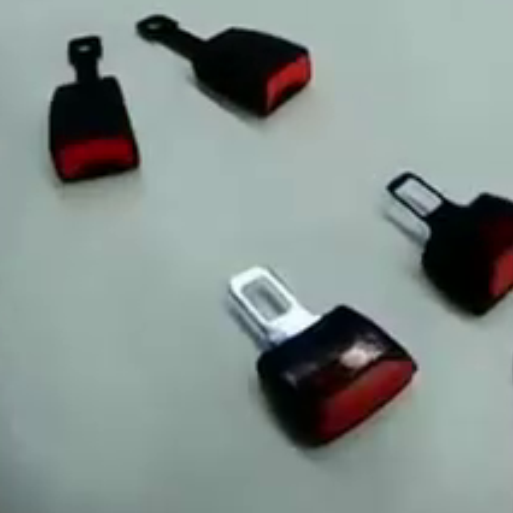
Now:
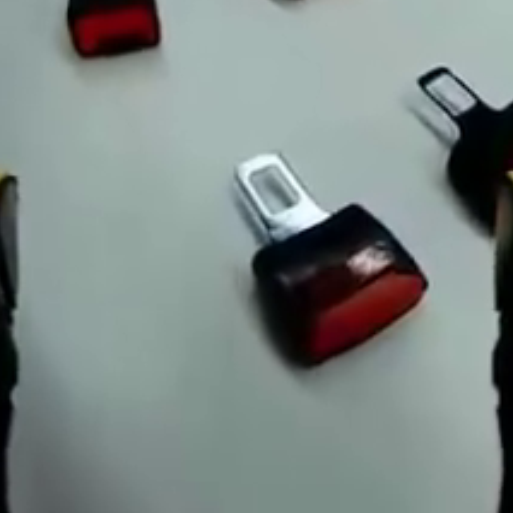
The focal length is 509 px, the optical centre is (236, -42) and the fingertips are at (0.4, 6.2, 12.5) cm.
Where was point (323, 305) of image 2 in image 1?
[327, 393]
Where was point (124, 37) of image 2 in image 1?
[103, 162]
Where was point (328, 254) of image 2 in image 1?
[325, 351]
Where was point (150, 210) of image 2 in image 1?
[150, 325]
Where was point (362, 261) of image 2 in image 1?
[356, 353]
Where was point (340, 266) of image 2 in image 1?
[337, 360]
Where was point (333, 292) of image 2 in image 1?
[334, 382]
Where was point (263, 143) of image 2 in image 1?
[250, 257]
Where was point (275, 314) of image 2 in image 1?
[283, 407]
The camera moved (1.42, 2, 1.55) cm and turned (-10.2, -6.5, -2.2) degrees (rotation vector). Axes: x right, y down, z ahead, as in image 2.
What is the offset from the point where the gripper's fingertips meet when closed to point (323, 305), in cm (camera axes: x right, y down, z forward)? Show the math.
Match in image 1: (327, 393)
Lens distortion: too large to triangulate
Depth by eye ≈ 13.0 cm
Right of the camera ≈ 2.7 cm
Down from the camera ≈ 10.8 cm
From the fingertips = (right, down, depth) − fingertips = (2.7, 10.8, 13.0) − (0.4, 6.2, 12.5) = (2.3, 4.6, 0.5) cm
Between the fingers? no
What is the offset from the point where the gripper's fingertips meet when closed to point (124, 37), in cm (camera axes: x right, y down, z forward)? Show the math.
Match in image 1: (103, 162)
Lens distortion: too large to triangulate
Depth by eye ≈ 26.8 cm
Right of the camera ≈ -6.1 cm
Down from the camera ≈ 4.2 cm
From the fingertips = (right, down, depth) − fingertips = (-6.1, 4.2, 26.8) − (0.4, 6.2, 12.5) = (-6.5, -2.0, 14.3) cm
Between the fingers? no
